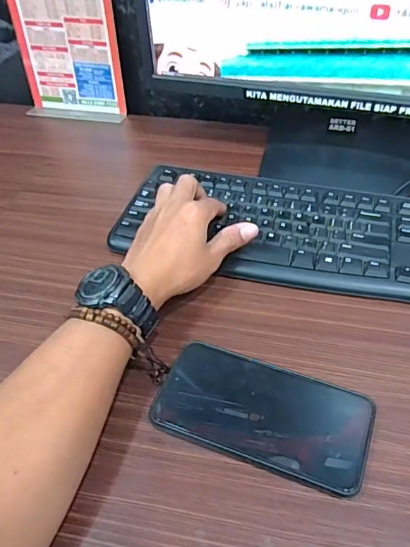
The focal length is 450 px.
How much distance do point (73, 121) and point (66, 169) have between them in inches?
5.24

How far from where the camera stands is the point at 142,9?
20.96 inches

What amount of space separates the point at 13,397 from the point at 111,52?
54.2cm

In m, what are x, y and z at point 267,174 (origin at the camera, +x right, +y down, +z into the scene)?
(0.081, -0.126, 0.575)

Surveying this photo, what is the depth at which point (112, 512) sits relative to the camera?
0.304 meters

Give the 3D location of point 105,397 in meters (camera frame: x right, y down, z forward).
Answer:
(-0.071, 0.090, 0.324)

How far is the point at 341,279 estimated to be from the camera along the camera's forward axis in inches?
16.86

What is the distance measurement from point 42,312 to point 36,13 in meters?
0.457

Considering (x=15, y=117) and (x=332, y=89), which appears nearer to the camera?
(x=332, y=89)

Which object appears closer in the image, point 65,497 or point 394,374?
point 65,497

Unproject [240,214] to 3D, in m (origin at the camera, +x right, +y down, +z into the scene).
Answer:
(0.041, -0.063, 0.491)

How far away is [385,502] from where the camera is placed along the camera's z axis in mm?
293

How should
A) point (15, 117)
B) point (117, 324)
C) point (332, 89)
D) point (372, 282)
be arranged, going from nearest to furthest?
point (117, 324), point (372, 282), point (332, 89), point (15, 117)

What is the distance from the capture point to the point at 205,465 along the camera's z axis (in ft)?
1.064

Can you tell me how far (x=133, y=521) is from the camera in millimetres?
300

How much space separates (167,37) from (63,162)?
0.223m

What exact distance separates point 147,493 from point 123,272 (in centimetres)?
16.4

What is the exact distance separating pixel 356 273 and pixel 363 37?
257 mm

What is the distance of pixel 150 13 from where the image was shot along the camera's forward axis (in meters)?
0.532

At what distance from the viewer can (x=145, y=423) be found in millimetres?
349

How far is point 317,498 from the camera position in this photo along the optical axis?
0.298 metres

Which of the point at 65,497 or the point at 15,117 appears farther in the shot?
the point at 15,117

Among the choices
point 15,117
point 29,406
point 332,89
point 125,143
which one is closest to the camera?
point 29,406
